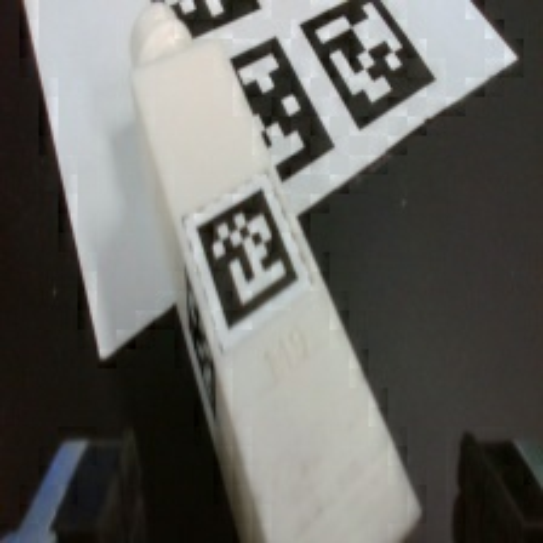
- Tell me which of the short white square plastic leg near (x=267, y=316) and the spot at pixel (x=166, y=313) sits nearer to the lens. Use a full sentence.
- Of the short white square plastic leg near (x=267, y=316) and the spot at pixel (x=166, y=313), the lower depth value goes to the short white square plastic leg near (x=267, y=316).
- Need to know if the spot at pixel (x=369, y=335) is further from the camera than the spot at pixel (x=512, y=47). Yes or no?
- No
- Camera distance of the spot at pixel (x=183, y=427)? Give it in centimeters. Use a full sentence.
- The camera depth at the spot at pixel (x=183, y=427) is 11.2 cm.
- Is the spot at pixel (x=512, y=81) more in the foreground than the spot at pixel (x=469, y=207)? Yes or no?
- No
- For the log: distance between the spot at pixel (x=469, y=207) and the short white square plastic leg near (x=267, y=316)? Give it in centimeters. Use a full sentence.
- The short white square plastic leg near (x=267, y=316) lies at a distance from the spot at pixel (x=469, y=207) of about 10.5 cm.
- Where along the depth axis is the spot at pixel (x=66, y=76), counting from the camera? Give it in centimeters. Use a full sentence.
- From the viewpoint of this photo, the spot at pixel (x=66, y=76) is 16.1 cm away.
